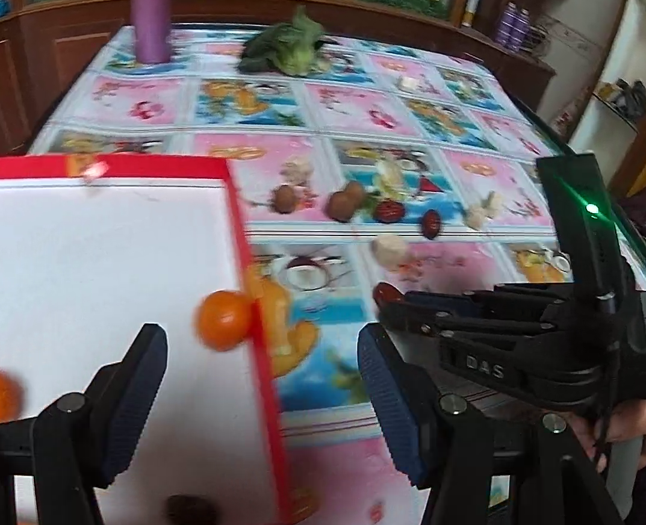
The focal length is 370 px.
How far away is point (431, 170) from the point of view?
1.295ft

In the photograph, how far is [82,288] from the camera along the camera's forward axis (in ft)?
0.649

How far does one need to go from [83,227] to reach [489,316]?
0.288m

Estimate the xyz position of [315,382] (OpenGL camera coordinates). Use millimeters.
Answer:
(-3, -71, -212)

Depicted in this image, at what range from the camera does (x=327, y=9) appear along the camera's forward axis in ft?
3.773

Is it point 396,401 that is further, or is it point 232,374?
point 232,374

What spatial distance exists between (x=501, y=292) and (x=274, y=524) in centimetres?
18.9

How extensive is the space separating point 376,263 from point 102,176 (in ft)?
0.758

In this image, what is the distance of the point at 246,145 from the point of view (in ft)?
1.146

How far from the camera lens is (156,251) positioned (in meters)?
0.236

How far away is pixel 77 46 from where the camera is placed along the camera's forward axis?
0.962 meters

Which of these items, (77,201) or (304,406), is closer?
(304,406)

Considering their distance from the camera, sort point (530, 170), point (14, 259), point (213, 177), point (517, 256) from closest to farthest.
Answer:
point (14, 259) < point (213, 177) < point (517, 256) < point (530, 170)

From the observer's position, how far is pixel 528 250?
347 millimetres

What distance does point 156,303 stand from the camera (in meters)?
0.211

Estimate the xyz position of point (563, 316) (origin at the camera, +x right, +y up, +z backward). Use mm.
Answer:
(121, -29, -156)

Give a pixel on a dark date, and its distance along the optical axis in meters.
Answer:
(192, 512), 0.132 meters

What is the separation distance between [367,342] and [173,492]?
12.6 cm
